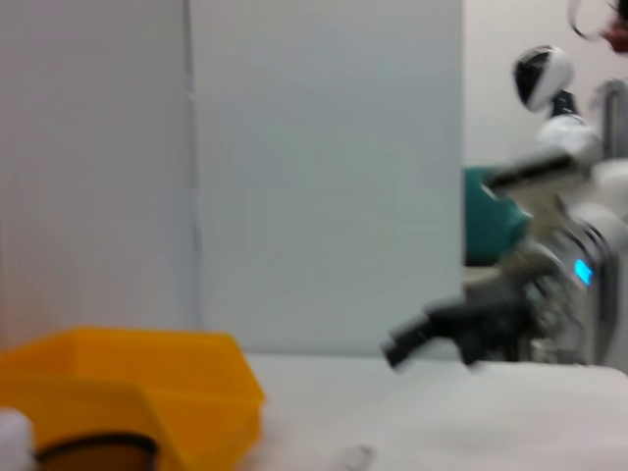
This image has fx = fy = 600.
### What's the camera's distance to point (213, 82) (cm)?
88.9 cm

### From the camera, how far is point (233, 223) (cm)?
90.8 cm

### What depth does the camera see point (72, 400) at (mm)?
459 mm

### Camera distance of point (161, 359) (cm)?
57.8 cm

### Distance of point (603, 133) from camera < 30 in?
nope

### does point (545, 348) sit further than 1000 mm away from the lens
yep

